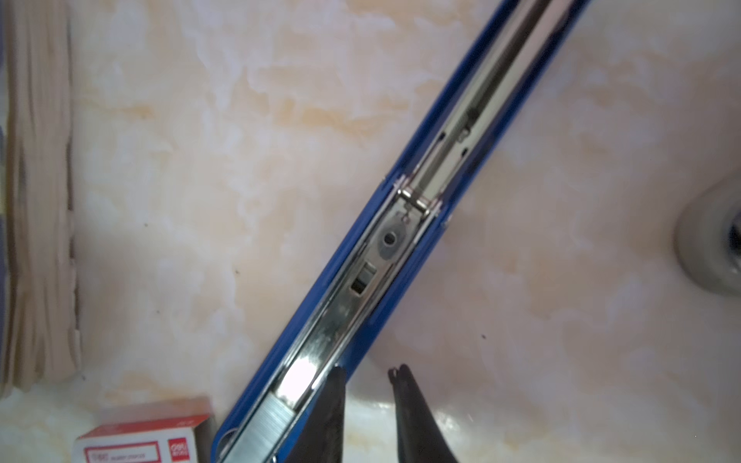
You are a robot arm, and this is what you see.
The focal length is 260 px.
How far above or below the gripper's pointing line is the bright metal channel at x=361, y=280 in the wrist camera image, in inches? up 1.1
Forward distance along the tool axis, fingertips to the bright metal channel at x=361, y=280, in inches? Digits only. 0.7
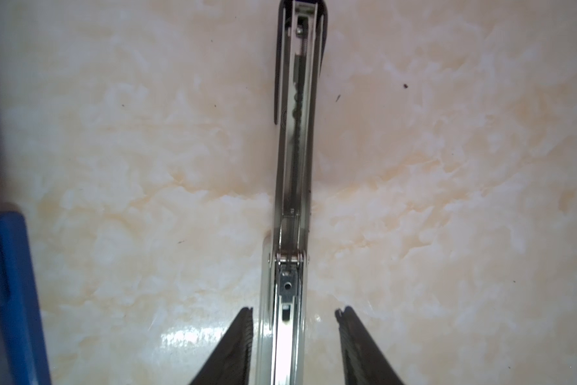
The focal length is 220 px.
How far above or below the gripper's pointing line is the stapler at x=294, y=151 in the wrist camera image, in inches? up 2.0
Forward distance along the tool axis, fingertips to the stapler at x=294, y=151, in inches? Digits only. 2.5
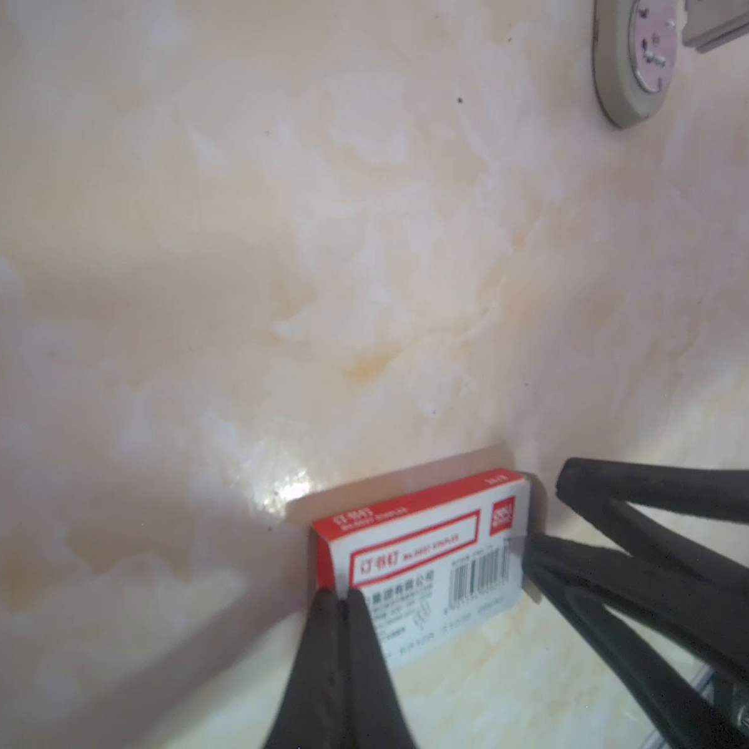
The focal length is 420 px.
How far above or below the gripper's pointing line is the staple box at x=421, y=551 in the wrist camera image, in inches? up 0.1
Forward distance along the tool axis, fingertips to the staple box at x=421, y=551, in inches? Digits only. 0.5
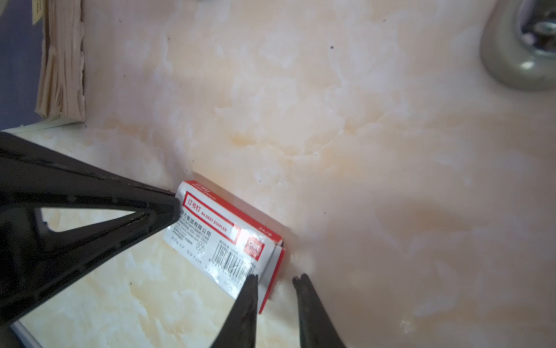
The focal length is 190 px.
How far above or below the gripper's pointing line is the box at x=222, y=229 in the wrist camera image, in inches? up 0.4
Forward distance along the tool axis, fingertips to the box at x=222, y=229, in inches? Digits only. 1.0
